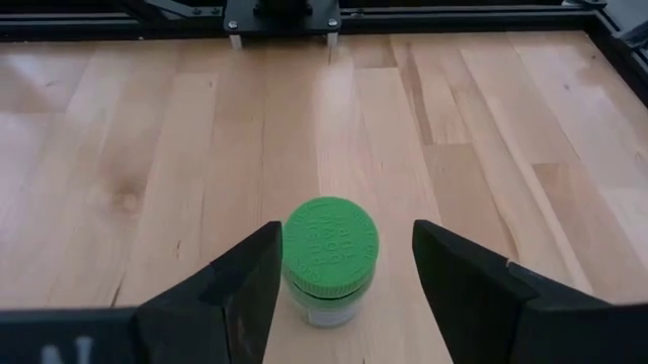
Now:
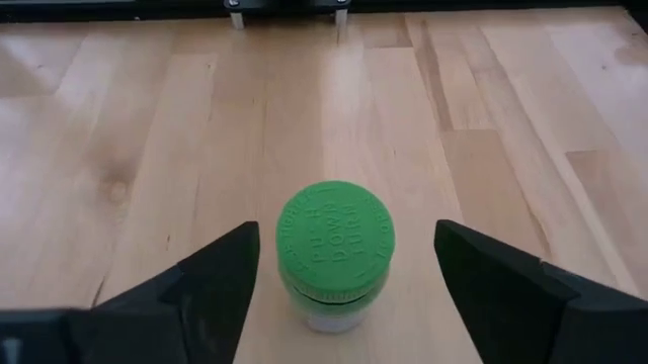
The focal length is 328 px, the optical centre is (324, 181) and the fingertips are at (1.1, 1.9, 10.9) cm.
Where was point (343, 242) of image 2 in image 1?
[337, 248]
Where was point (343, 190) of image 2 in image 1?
[335, 205]
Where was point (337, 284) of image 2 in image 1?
[333, 282]
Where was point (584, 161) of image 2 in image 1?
[547, 172]
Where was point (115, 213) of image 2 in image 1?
[128, 223]
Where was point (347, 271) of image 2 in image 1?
[341, 271]
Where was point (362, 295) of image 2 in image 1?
[354, 291]
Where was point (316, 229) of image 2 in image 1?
[315, 238]
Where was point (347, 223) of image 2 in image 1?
[340, 232]
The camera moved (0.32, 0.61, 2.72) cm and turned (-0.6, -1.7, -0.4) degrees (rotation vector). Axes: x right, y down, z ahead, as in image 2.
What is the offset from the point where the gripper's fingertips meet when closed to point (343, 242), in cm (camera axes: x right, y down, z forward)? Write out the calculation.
Same point in image 1: (337, 248)
Lens distortion: small
Without the rotation = (337, 248) rotated by (0.6, 1.7, 0.4) degrees = (346, 245)
Disparity in x = 346 - 343 = 3 px, too small to triangulate
Depth ~ 12.3 cm
Right of the camera = (x - centre x) * depth / focal length = (343 - 324) * 12.3 / 328 = 0.7 cm
Down from the camera = (y - centre y) * depth / focal length = (242 - 181) * 12.3 / 328 = 2.3 cm
Offset = (right, down, depth) - fingertips = (0.7, 2.3, 12.3) - (1.1, 1.9, 10.9) = (-0.4, 0.4, 1.4) cm
Is that point where the fingertips would close? maybe
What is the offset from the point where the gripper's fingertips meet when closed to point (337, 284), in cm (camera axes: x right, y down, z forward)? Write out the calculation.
Same point in image 1: (333, 282)
Lens distortion: small
Without the rotation = (333, 282) rotated by (0.6, 1.7, 0.4) degrees = (342, 278)
Disparity in y = 278 - 284 = -6 px, too small to triangulate
Depth ~ 11.7 cm
Right of the camera = (x - centre x) * depth / focal length = (337 - 324) * 11.7 / 328 = 0.5 cm
Down from the camera = (y - centre y) * depth / focal length = (284 - 181) * 11.7 / 328 = 3.7 cm
Offset = (right, down, depth) - fingertips = (0.5, 3.7, 11.7) - (1.1, 1.9, 10.9) = (-0.6, 1.8, 0.8) cm
Is that point where the fingertips would close? no
